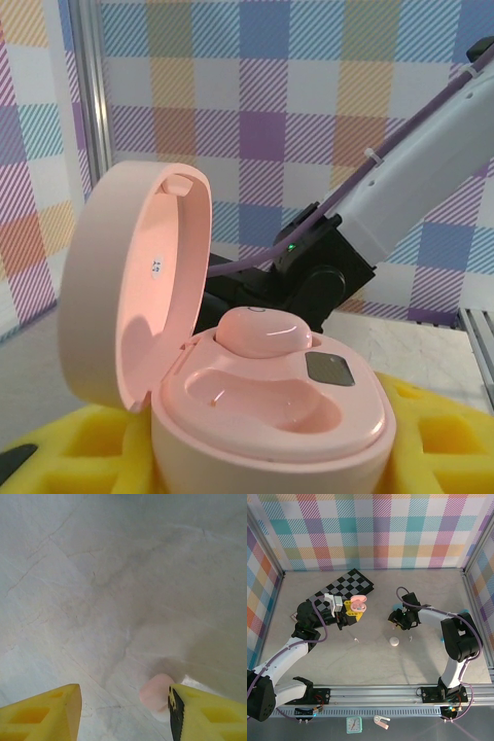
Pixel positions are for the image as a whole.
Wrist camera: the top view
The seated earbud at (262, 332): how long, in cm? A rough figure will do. 2 centimetres.
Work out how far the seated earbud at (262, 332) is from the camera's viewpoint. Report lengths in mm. 80 millimetres.
